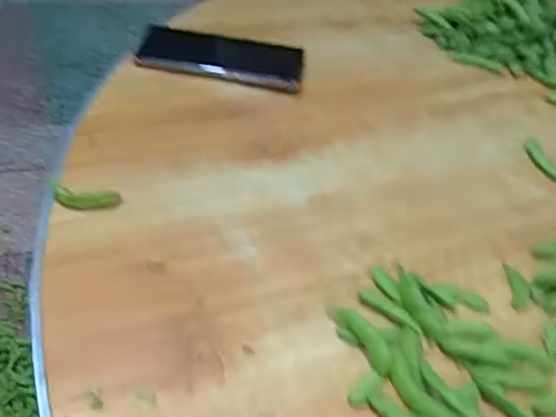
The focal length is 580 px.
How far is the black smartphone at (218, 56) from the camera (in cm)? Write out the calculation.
Edges: (140, 42), (303, 73)
True span across the line of sight ≈ 16.1 cm
Span in pixels = √((303 - 140)² + (73 - 42)²) = 166 px
Depth = focal length × true span / span in pixels = 580 × 16.1 / 166 = 56.3 cm
